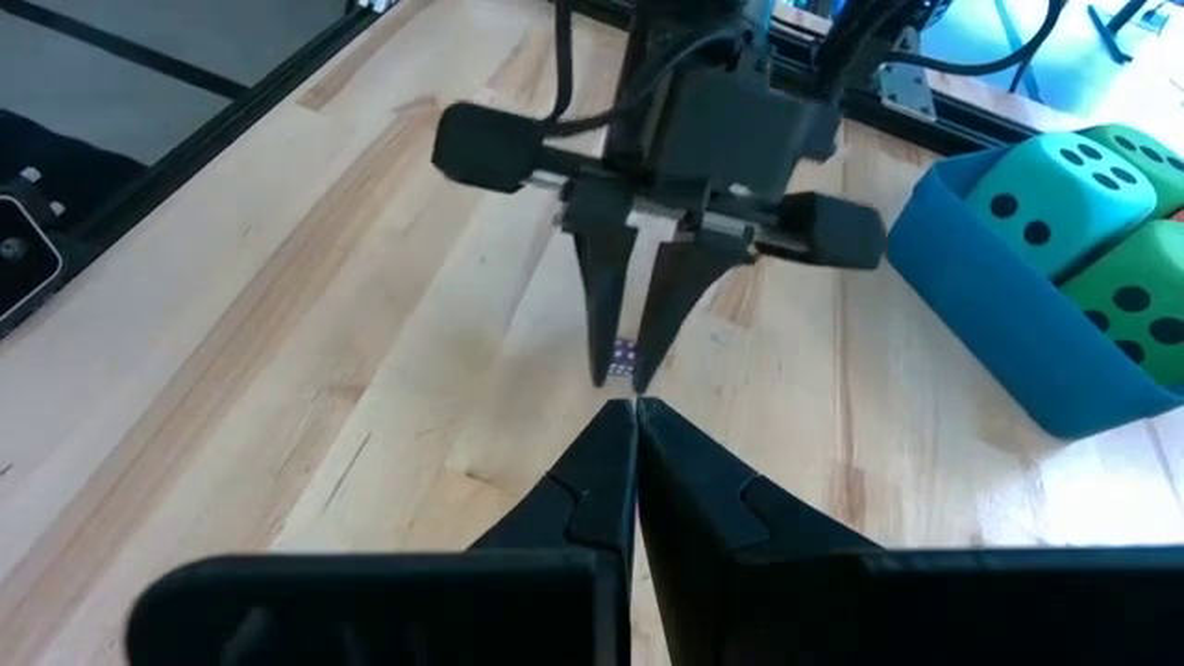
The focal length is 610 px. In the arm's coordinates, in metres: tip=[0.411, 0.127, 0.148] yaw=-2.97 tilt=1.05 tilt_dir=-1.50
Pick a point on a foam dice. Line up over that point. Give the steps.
Foam dice: at (1062, 197)
Going straight down, the gripper lands at: (539, 634)
Error right in the image ≈ 0.316 m
Error up in the image ≈ 0.257 m
Image right, in the arm's axes = (cos(yaw), sin(yaw)) = (cos(-2.97), sin(-2.97)) = (-0.985, -0.171)
Image up, in the arm's axes = (-sin(yaw), cos(yaw)) = (0.171, -0.985)
Move = error right · image right + error up · image up = 0.316 · (-0.985, -0.171) + 0.257 · (0.171, -0.985) = (-0.267, -0.307) m
Target = tip + move = (0.411, 0.127) + (-0.267, -0.307) = (0.144, -0.180) m
Distance to move = √((-0.267)² + (-0.307)²) = 0.407 m
Lined up already (within 0.02 m)? 0.407 ≥ 0.02, so no
